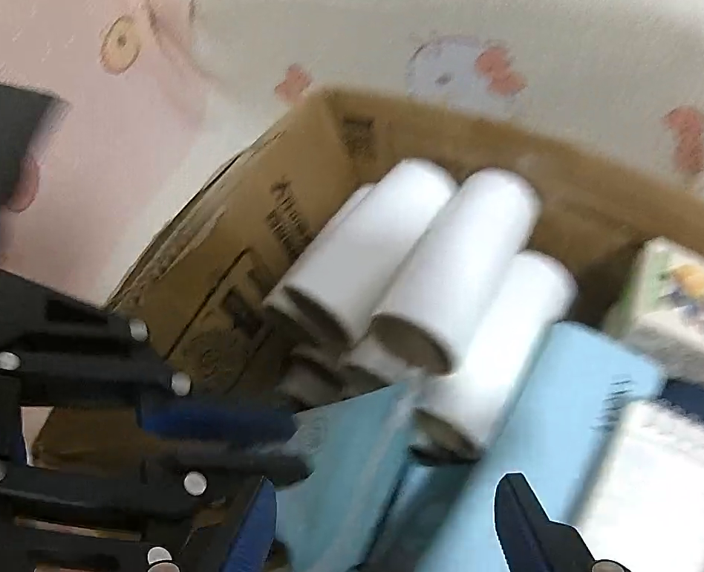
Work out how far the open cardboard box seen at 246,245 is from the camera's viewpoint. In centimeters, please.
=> Maybe 23.8 centimeters.
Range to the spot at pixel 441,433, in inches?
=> Approximately 8.0 inches.
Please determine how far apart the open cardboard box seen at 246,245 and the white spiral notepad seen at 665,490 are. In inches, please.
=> It comes to 9.0 inches.
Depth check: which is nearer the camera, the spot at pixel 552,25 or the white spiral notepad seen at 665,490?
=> The white spiral notepad seen at 665,490 is the nearer one.
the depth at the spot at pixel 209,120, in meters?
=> That's 0.559 meters.
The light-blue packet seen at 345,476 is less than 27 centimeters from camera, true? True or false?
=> True.
